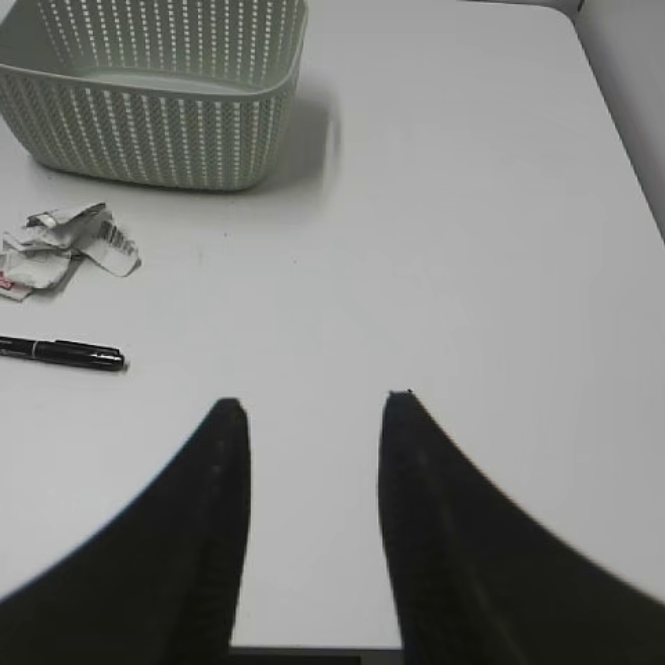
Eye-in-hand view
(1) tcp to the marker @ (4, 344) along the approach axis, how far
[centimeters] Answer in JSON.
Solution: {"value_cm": 24.1}
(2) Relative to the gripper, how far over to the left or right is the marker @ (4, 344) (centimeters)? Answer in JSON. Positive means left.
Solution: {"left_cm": 17.0}
